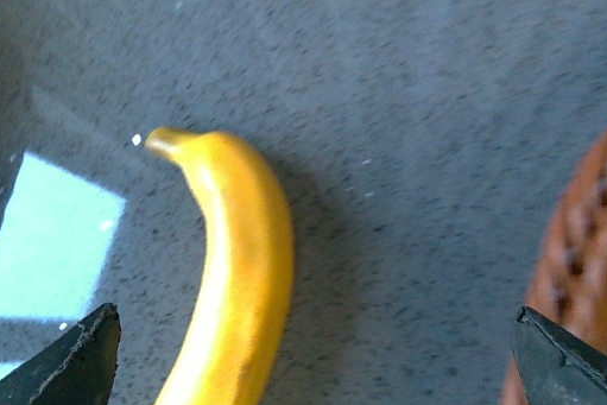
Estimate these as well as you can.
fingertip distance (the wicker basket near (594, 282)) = 9 cm
